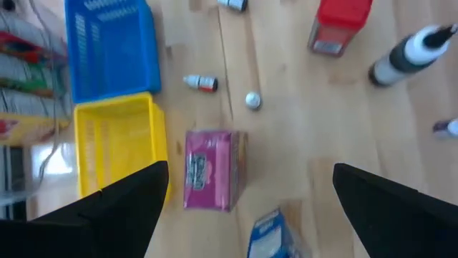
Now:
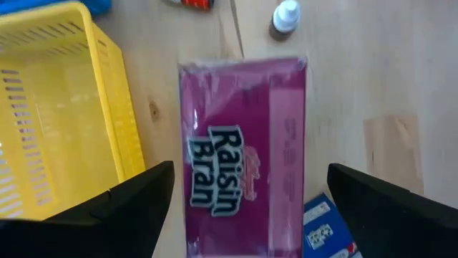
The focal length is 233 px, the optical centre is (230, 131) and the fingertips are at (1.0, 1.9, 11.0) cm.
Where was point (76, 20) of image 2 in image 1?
[145, 101]
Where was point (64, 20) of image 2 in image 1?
[139, 101]
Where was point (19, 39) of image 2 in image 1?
[114, 108]
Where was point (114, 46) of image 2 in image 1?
[160, 111]
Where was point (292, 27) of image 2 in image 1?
[255, 106]
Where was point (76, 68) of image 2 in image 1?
[140, 121]
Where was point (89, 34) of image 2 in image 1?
[150, 108]
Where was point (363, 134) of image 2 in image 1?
[306, 168]
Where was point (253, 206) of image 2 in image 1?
[208, 186]
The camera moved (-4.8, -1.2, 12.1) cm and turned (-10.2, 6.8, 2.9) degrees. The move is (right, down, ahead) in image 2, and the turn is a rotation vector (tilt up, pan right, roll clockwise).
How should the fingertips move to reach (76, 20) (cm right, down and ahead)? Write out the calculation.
Match in image 1: (145, 101)
Lens distortion: small
Without the rotation = (145, 101) rotated by (10.2, -6.8, -2.9) degrees = (105, 60)
Shift in y = 60 - 20 = 40 px
Pixels from centre = 60 - 131 = -71 px
Depth = (focal length × move down - pixels from centre × move ahead) / shift = (233 × (-1.2) - (-71) × 12.1) / 40 = (-279.6 - (-859.1)) / 40 = 579.5 / 40 = 14.5 cm
Right of the camera = (x - centre x) × depth / focal length = (76 - 230) × 14.5 / 233 = -9.6 cm
Down from the camera = (y - centre y) × depth / focal length = (20 - 131) × 14.5 / 233 = -6.9 cm
From the fingertips = (right, down, depth) - fingertips = (-9.6, -6.9, 14.5) - (1.0, 1.9, 11.0) = (-10.6, -8.8, 3.5) cm
Between the fingers? no
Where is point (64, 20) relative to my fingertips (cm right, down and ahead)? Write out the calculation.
Match in image 1: (139, 101)
Lens distortion: small
Without the rotation = (139, 101) rotated by (10.2, -6.8, -2.9) degrees = (98, 60)
Shift in y = 60 - 20 = 40 px
Pixels from centre = 60 - 131 = -71 px
Depth = (focal length × move down - pixels from centre × move ahead) / shift = (233 × (-1.2) - (-71) × 12.1) / 40 = (-279.6 - (-859.1)) / 40 = 579.5 / 40 = 14.5 cm
Right of the camera ≈ -10.5 cm
Down from the camera ≈ -7.0 cm
From the fingertips = (right, down, depth) - fingertips = (-10.5, -7.0, 14.5) - (1.0, 1.9, 11.0) = (-11.5, -8.9, 3.5) cm
Between the fingers? no
